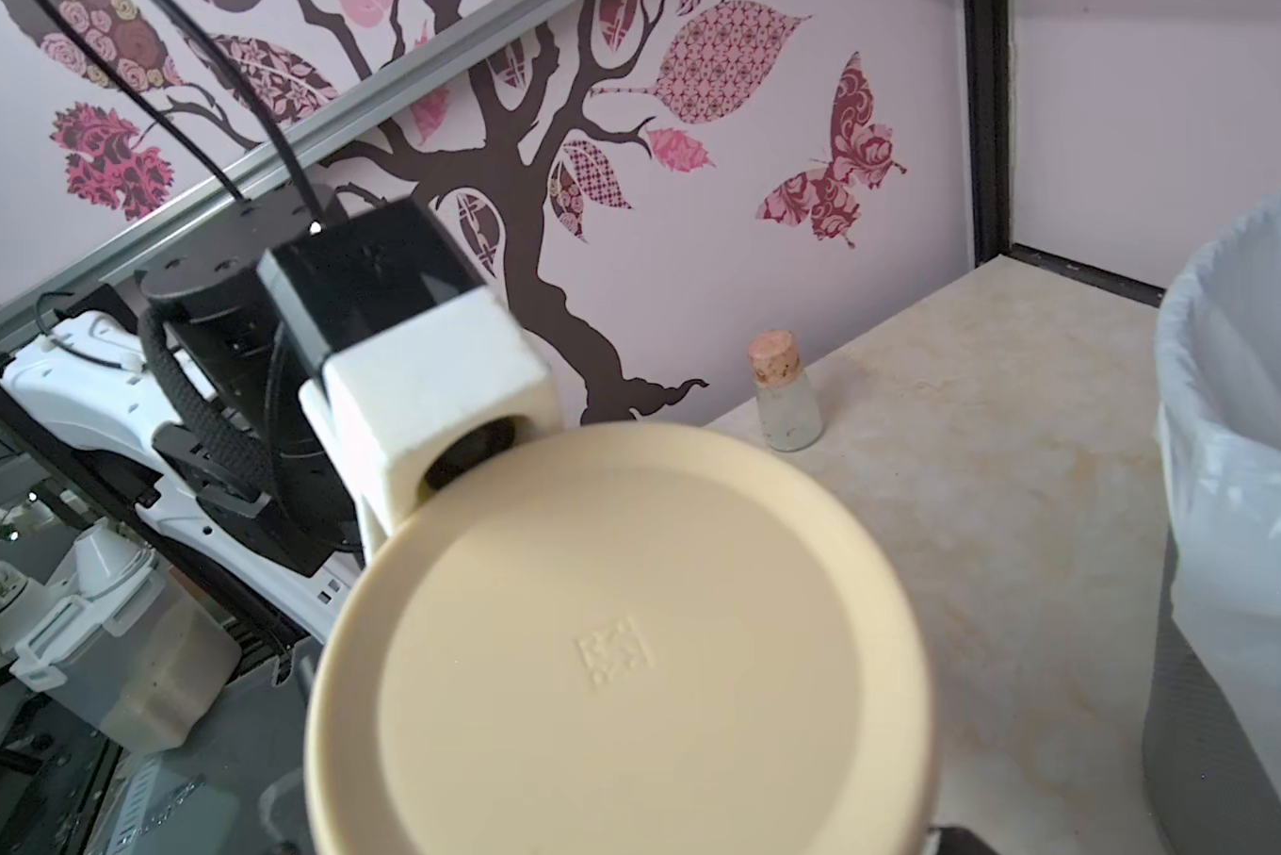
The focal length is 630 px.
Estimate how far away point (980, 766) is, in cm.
41.6
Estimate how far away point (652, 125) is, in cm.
64.9
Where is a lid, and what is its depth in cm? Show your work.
Pixel: (621, 735)
Edge pixels: (307, 779), (932, 728)
Apparent size = √((932 − 307)² + (779 − 728)²) = 627 px
Actual size ≈ 7.1 cm
Distance = focal length × actual size ÷ apparent size = 630 × 7.1 ÷ 627 = 7.1 cm
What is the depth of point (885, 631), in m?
0.08
